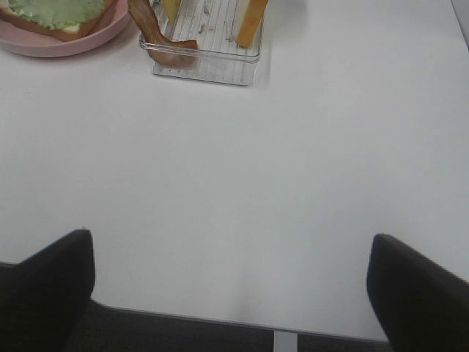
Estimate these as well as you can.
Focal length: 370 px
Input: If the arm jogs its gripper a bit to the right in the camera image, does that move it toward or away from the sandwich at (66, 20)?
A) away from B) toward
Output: A
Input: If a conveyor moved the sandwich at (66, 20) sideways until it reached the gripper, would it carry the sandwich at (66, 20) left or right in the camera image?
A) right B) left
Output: A
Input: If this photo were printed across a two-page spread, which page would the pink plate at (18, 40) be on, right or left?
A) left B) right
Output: A
